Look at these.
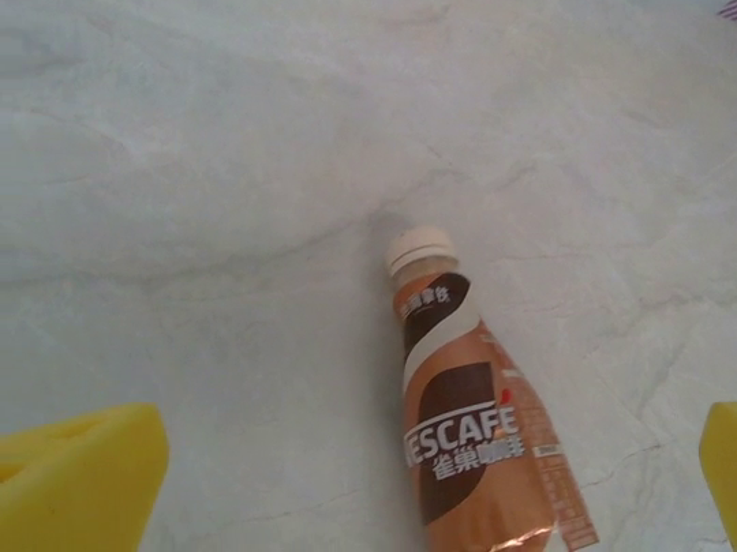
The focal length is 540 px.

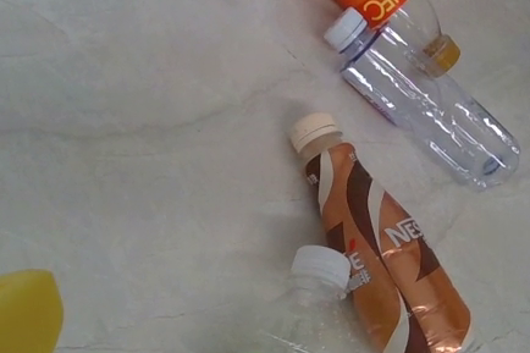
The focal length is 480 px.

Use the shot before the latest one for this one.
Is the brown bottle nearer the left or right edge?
right
